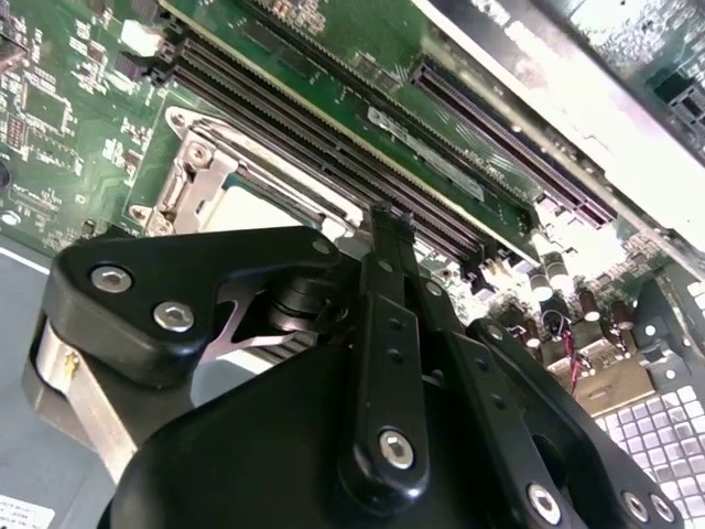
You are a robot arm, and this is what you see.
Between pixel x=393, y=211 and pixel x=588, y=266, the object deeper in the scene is pixel x=588, y=266.
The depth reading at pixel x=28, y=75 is 15.8 centimetres.
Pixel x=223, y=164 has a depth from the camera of 16.5 centimetres.
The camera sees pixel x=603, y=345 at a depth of 19.1 centimetres.
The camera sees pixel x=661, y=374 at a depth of 17.6 centimetres.
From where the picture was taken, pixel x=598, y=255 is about 17.7 centimetres away.
